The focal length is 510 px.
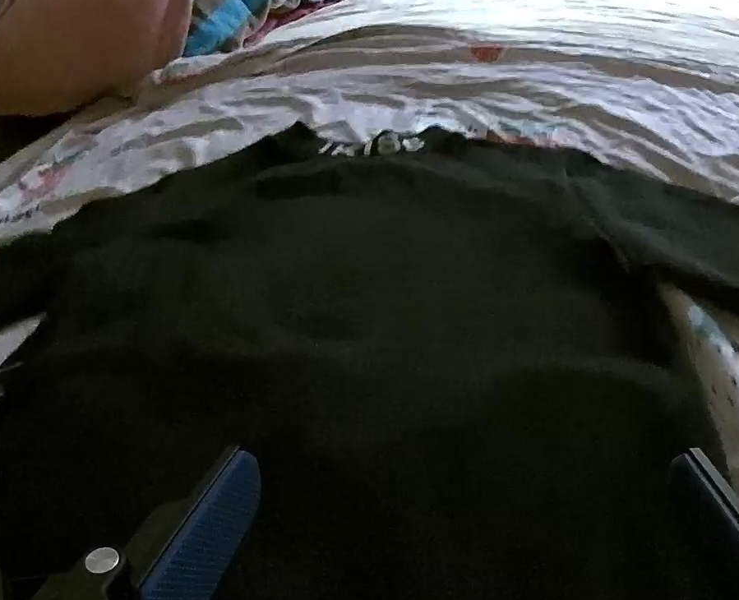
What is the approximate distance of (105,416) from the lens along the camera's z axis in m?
0.241

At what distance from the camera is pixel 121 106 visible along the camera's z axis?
691 mm

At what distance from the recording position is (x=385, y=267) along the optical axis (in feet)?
1.005

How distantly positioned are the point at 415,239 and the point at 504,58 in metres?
0.386

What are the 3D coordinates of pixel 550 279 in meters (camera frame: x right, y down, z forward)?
(0.103, -0.012, 0.276)

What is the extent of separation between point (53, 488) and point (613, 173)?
433mm

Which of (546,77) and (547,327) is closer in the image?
(547,327)

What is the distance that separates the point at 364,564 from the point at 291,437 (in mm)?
69

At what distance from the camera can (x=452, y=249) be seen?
0.309 m

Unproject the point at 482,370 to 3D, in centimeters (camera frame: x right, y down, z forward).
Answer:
(5.3, 3.3, 23.1)

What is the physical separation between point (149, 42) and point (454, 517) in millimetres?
773

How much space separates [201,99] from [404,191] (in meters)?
0.420

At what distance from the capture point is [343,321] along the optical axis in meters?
0.275

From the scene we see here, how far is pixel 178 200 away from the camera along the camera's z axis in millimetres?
421

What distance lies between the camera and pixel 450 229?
0.324 m

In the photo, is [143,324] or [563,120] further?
[563,120]

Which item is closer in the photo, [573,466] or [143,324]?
[573,466]

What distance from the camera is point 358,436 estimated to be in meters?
0.212

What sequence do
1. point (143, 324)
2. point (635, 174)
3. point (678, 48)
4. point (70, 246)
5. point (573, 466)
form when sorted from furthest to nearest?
point (678, 48) → point (70, 246) → point (635, 174) → point (143, 324) → point (573, 466)

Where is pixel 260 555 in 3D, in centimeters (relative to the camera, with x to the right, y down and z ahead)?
(-4.6, 9.7, 17.5)

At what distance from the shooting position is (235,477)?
104 mm

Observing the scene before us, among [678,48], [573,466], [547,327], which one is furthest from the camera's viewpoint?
[678,48]

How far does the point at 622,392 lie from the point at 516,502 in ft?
0.244
